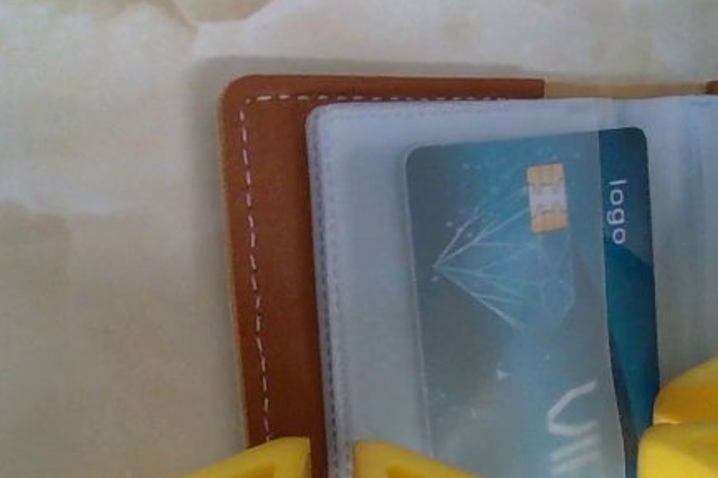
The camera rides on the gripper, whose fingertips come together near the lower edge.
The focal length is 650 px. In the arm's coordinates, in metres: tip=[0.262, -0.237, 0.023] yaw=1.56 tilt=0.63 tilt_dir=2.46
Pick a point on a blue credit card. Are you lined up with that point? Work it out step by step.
Blue credit card: at (520, 280)
Going straight down, the gripper lands at: (325, 468)
Offset right in the image ≈ 0.032 m
Offset up in the image ≈ 0.027 m
Image right, in the arm's axes = (cos(yaw), sin(yaw)) = (cos(1.56), sin(1.56)) = (0.011, 1.000)
Image up, in the arm's axes = (-sin(yaw), cos(yaw)) = (-1.000, 0.011)
Move = offset right × image right + offset up × image up = 0.032 × (0.011, 1.000) + 0.027 × (-1.000, 0.011) = (-0.027, 0.032) m
Goal = tip + move = (0.262, -0.237) + (-0.027, 0.032) = (0.235, -0.205) m
Length of the move = √((-0.027)² + 0.032²) = 0.042 m
Lined up (within 0.02 m)? 0.042 ≥ 0.02, so no
